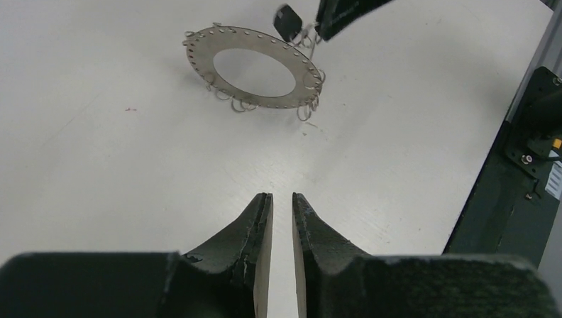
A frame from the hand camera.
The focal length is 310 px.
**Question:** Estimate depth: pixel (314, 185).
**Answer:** 376mm.

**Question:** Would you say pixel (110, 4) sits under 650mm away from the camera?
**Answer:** Yes.

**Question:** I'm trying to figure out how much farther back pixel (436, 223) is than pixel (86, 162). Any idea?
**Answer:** 69mm.

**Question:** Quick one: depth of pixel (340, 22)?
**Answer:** 231mm.

